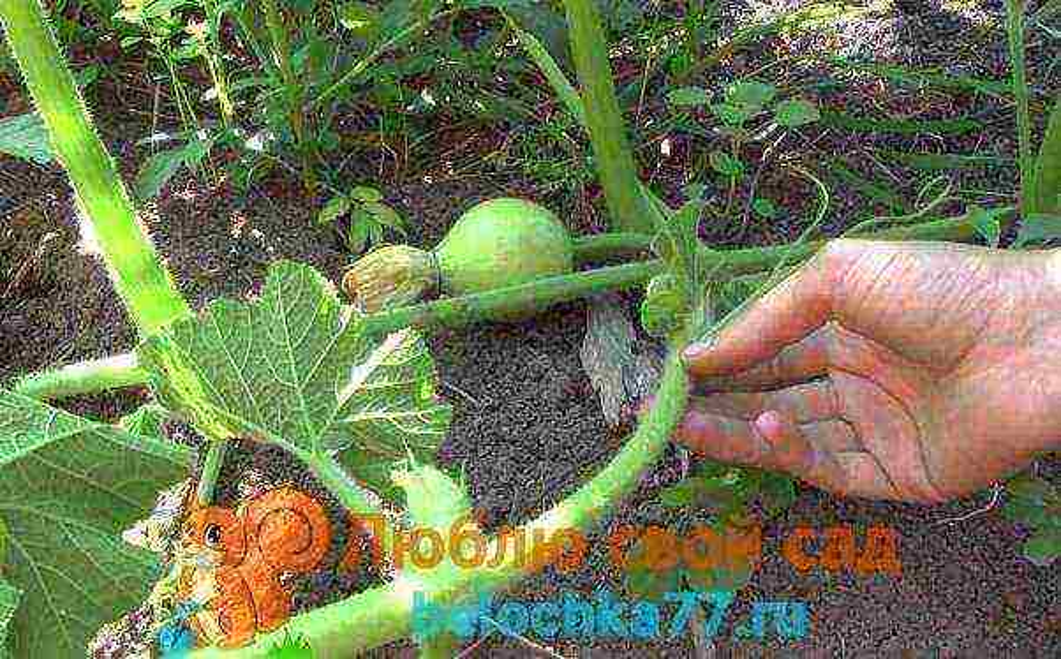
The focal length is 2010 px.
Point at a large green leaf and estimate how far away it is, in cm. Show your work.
Position in the image: (302, 377)
Edges: (150, 339), (446, 416)
Span in the image = sqrt((446 - 150)**2 + (416 - 339)**2) = 306 px
Real span ~ 8.7 cm
Distance = focal length * real span / span in the image = 2010 * 8.7 / 306 = 57.1 cm
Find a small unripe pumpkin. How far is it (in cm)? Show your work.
Position in the image: (467, 258)
Edges: (342, 288), (568, 233)
Span in the image = sqrt((568 - 342)**2 + (288 - 233)**2) = 233 px
Real span ~ 8.5 cm
Distance = focal length * real span / span in the image = 2010 * 8.5 / 233 = 73.3 cm
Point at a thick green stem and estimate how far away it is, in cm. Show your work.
Position in the image: (526, 295)
Edges: (25, 386), (1005, 224)
Span in the image = sqrt((1005 - 25)**2 + (386 - 224)**2) = 993 px
Real span ~ 35.1 cm
Distance = focal length * real span / span in the image = 2010 * 35.1 / 993 = 71.0 cm
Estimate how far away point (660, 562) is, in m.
0.643
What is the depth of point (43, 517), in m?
0.551
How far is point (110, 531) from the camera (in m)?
0.563
